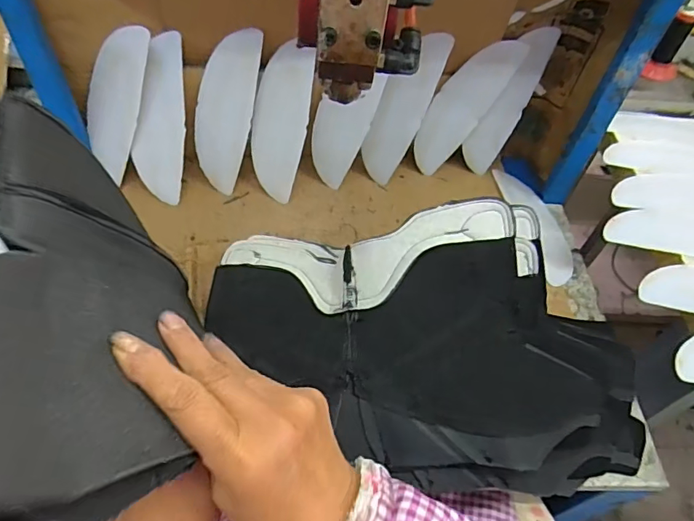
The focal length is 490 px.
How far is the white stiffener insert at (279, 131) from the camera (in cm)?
60.6
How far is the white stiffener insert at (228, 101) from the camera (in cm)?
59.8
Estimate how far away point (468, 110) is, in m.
0.64
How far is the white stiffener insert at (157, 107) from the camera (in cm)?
58.7
